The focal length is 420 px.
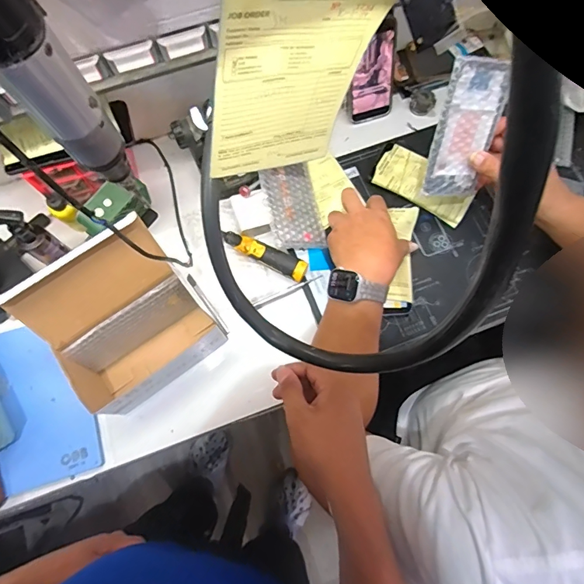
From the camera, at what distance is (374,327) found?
20.62 inches

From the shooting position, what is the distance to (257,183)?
25.06 inches

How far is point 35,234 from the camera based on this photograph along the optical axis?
0.530 m

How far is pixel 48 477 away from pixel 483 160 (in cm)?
69.7

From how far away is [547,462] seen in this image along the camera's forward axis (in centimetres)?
38.6

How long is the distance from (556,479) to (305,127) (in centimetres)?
36.9

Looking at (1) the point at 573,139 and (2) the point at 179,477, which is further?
(2) the point at 179,477

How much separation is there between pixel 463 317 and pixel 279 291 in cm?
37.3

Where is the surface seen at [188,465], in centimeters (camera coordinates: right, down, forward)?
(-30.5, 51.4, 124.4)

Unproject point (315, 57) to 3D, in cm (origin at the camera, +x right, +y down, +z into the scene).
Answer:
(1.5, -15.0, 26.7)

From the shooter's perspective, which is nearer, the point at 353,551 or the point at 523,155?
the point at 523,155

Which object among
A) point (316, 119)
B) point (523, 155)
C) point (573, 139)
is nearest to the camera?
point (523, 155)

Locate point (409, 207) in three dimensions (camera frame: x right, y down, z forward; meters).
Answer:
(0.180, -0.131, 0.644)

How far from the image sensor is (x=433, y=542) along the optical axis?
1.224ft

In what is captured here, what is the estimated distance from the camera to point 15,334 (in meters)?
0.605

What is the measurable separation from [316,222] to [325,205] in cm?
4.3

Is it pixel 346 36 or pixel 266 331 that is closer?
pixel 346 36

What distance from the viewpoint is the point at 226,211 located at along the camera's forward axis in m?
0.659

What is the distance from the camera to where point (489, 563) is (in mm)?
336

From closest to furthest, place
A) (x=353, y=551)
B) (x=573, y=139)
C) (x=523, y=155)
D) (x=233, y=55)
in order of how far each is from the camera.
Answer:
(x=523, y=155) → (x=233, y=55) → (x=353, y=551) → (x=573, y=139)

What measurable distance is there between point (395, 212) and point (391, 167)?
7.8 centimetres

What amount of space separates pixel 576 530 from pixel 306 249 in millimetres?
446

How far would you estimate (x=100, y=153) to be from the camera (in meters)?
0.237
